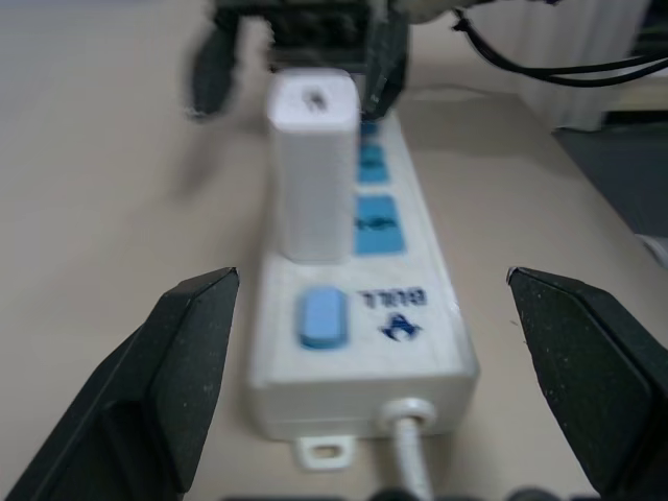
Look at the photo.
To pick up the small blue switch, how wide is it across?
0.014 meters
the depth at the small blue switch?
0.112 meters
